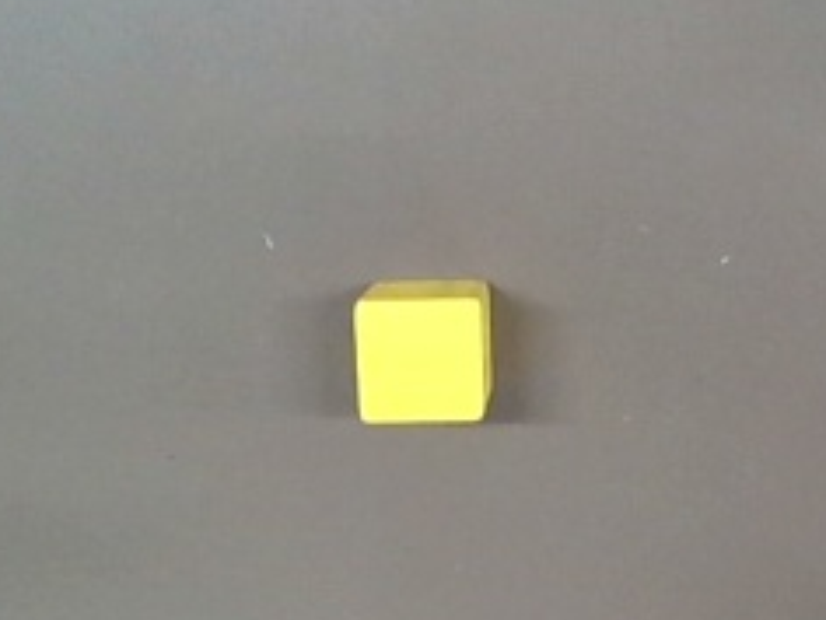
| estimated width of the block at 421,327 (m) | 0.051 |
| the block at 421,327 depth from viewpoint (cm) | 52.7 |
